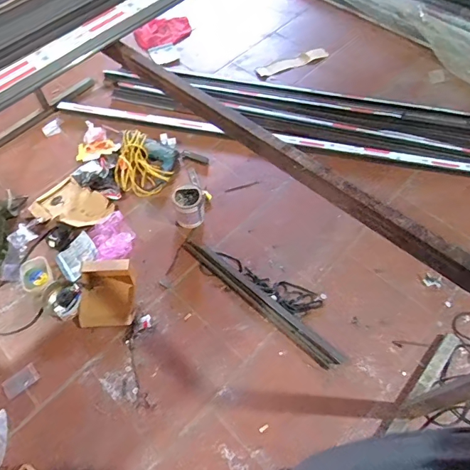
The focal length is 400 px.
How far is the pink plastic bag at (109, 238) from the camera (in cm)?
174.0
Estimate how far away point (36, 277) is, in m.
1.617
